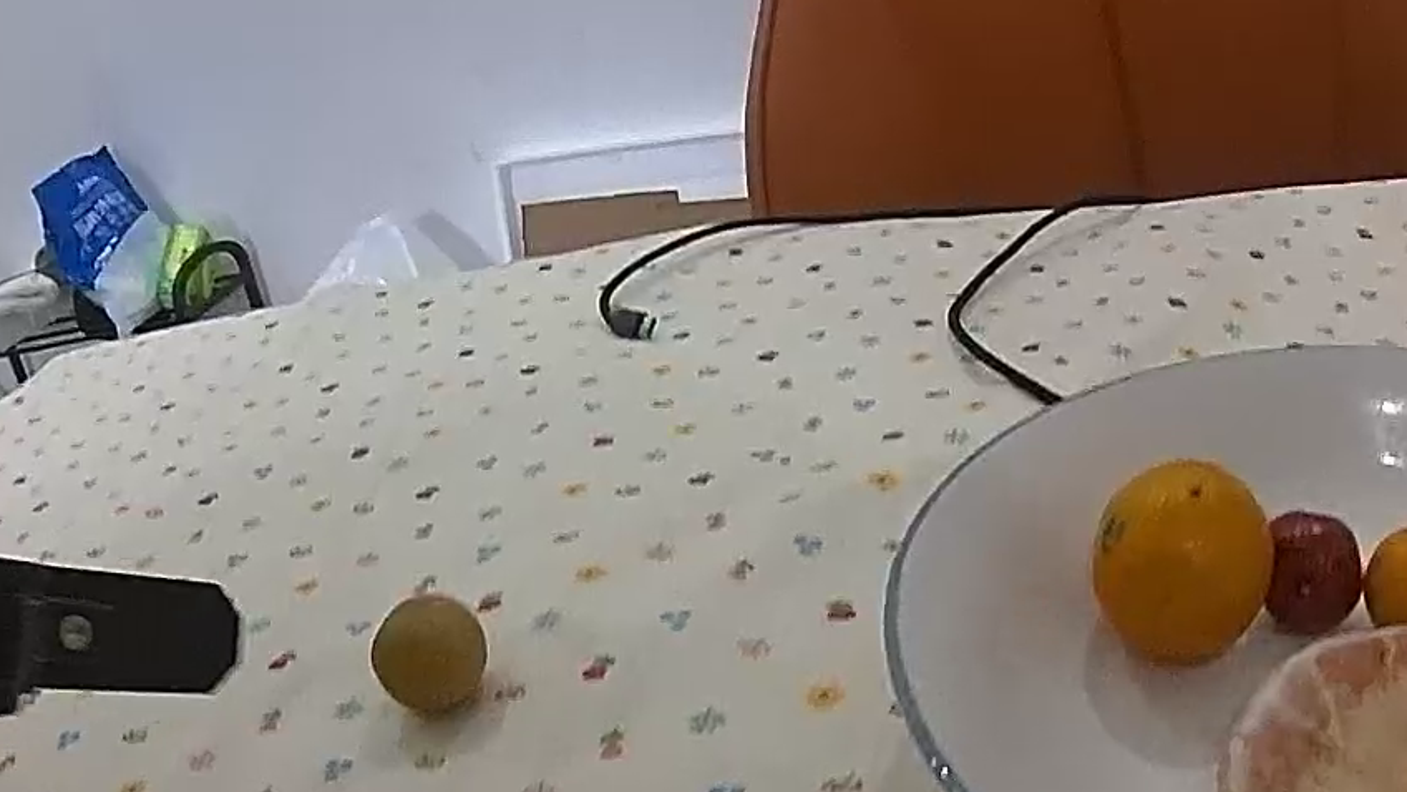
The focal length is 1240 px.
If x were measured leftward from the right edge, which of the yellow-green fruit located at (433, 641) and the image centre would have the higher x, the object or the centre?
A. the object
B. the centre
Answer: A
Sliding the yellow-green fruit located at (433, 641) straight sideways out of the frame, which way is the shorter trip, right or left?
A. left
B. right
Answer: A
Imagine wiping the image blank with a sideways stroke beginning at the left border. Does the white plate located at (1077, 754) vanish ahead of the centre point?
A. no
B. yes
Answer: A
